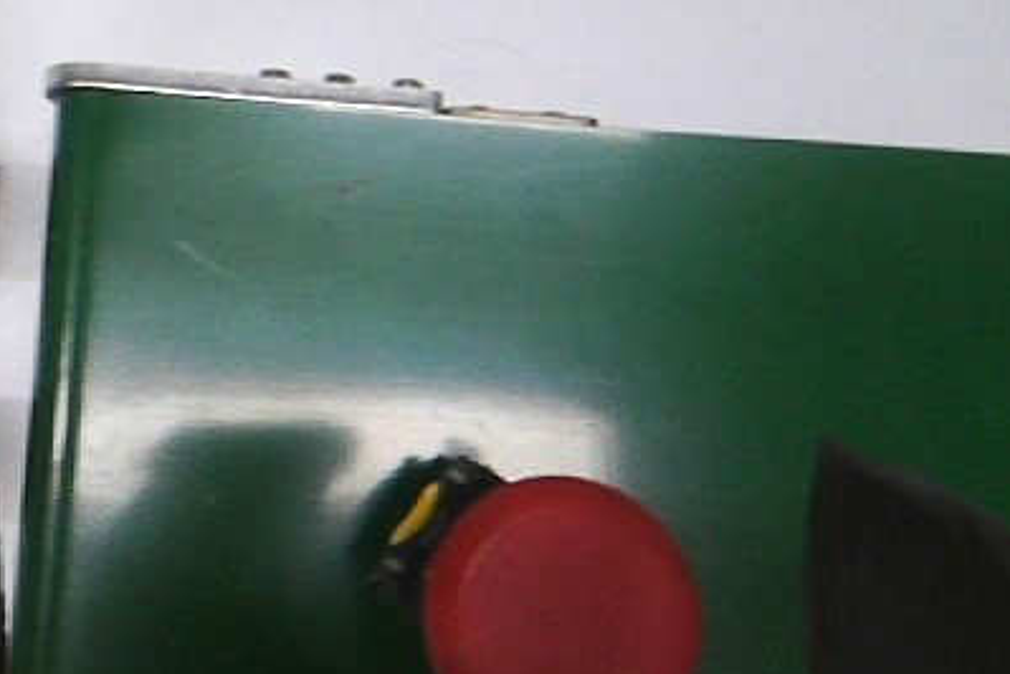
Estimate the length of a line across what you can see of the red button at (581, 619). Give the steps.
Real span ~ 3.9 cm
Endpoints: (426, 619), (699, 619)
Span in pixels = 699 - 426 = 273 px
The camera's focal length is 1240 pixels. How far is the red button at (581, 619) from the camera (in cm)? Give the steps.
Depth = focal length * real span / span in pixels = 1240 * 3.9 / 273 = 17.7 cm
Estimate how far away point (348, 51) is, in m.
0.326
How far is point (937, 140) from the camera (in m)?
0.335
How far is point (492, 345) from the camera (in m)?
0.248
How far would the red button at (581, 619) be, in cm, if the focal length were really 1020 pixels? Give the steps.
Depth = focal length * real span / span in pixels = 1020 * 3.9 / 273 = 14.6 cm
